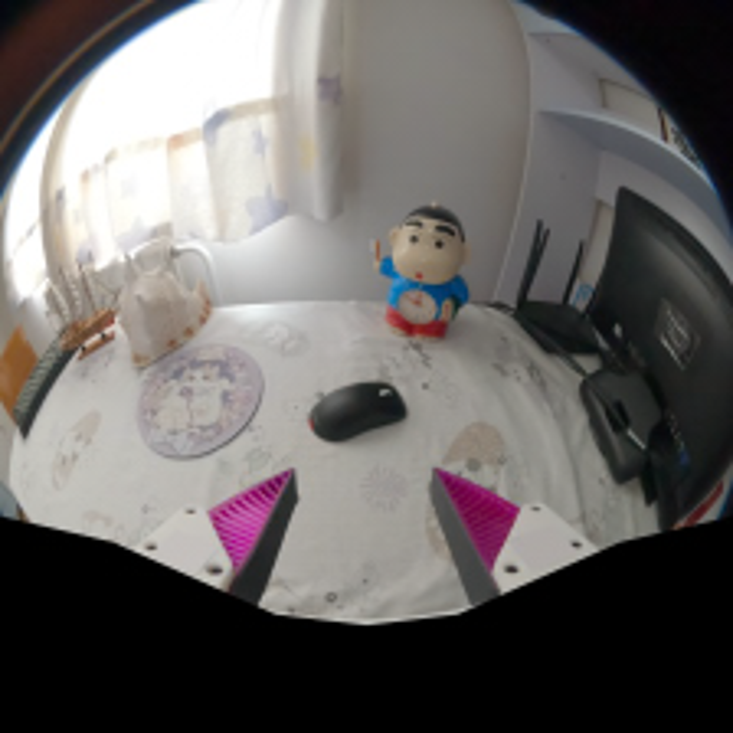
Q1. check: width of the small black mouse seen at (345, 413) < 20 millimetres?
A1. no

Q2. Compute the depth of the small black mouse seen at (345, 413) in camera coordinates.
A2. 35.3 centimetres

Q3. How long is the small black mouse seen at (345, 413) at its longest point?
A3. 11.9 centimetres

